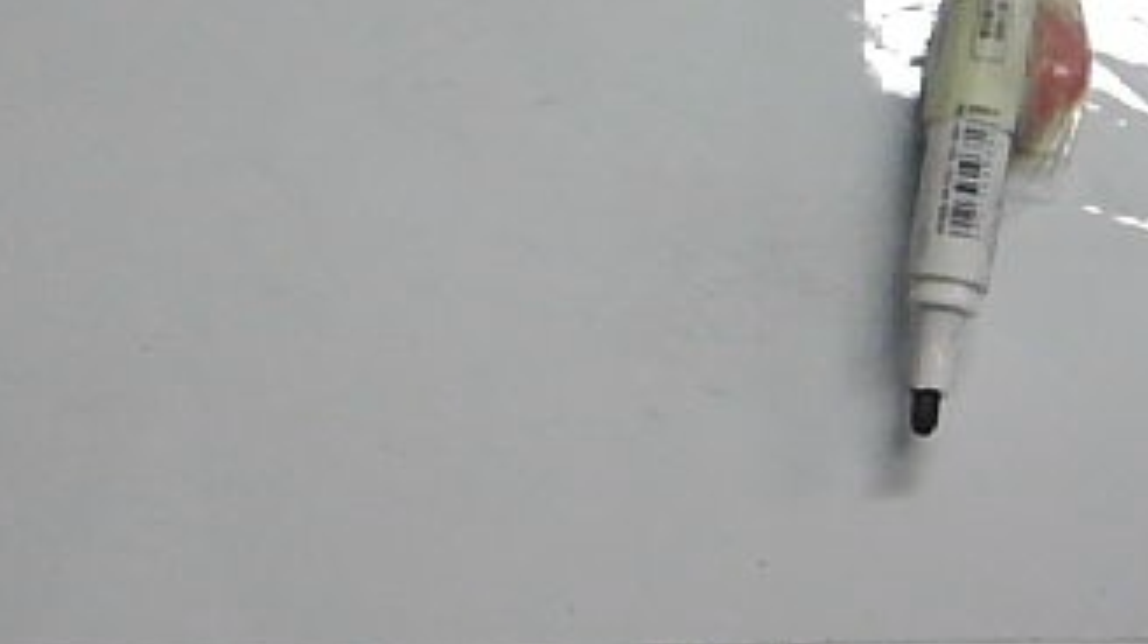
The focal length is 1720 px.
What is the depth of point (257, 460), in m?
0.302
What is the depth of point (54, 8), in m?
0.330
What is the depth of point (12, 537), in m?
0.297
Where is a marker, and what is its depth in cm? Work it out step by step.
Location: (978, 50)
Edge pixels: (928, 58), (1028, 73)
Apparent span = sqrt((1028 - 928)^2 + (73 - 58)^2) = 101 px
Physical span ≈ 1.8 cm
Distance = focal length * physical span / apparent span = 1720 * 1.8 / 101 = 30.7 cm
